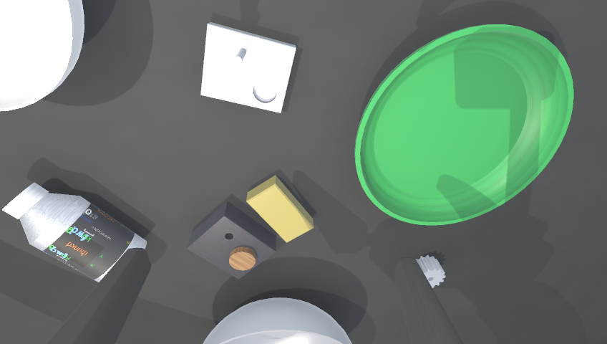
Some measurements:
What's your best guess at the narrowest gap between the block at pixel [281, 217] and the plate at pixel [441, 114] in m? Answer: 0.065m
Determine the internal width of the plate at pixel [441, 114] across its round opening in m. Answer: 0.177m
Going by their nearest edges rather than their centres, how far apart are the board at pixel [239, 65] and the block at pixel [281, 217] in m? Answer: 0.066m
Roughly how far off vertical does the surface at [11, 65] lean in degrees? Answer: 41°
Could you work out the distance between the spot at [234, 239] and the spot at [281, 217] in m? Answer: 0.052m
